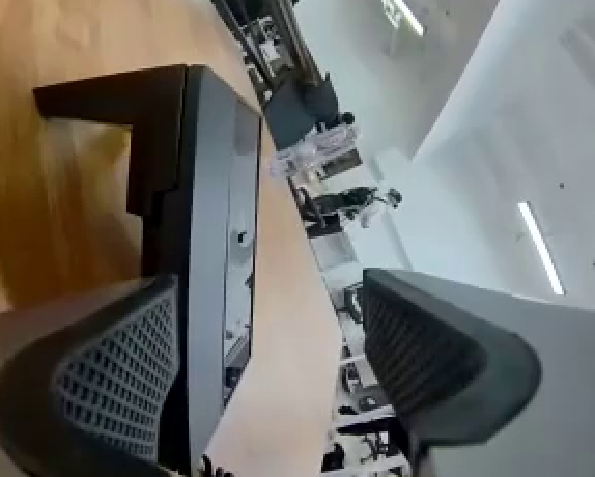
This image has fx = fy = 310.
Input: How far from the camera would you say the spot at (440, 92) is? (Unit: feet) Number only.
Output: 7.5
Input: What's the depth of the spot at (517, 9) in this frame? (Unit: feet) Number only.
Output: 4.0
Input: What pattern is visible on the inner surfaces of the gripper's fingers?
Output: The inner surfaces of the gripper's fingers bear a grid-like, textured pattern.
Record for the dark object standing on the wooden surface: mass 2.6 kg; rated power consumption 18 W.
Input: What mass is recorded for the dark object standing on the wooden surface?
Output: The recorded mass of the dark object is 2.6 kg.
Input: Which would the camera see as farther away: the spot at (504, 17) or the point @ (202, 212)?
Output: spot at (504, 17)
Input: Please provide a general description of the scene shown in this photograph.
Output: The photograph shows a tilted view of an indoor room with a wooden surface, pale walls and bright overhead lighting. A dark object with a glossy, reflective face stands on the surface between two gripper fingers. Various pieces of furniture and equipment are visible in the background.
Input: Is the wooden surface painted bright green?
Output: No, it is not.
